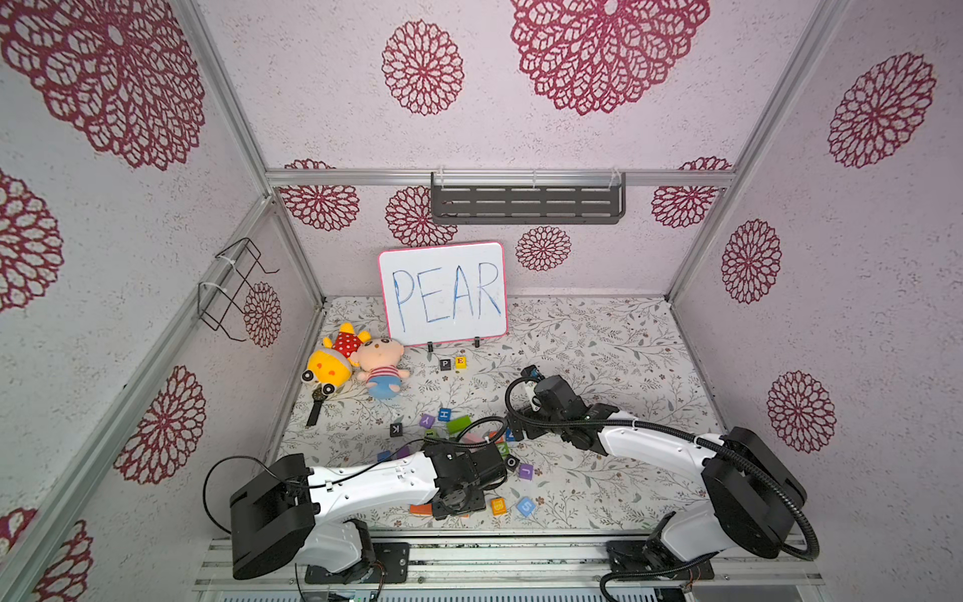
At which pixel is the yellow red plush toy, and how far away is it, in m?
(330, 366), 0.984 m
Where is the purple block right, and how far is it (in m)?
(527, 471), 0.867 m
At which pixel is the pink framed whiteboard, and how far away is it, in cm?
(445, 293), 106.2 cm
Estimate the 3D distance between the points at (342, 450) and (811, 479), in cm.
102.6
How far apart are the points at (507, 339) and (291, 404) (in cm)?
62.8
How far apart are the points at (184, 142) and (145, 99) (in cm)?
8.5
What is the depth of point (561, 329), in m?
1.156
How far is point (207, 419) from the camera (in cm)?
77.7
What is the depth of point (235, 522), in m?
0.443
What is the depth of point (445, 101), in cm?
82.9
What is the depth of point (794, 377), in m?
0.807
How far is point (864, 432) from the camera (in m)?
0.666
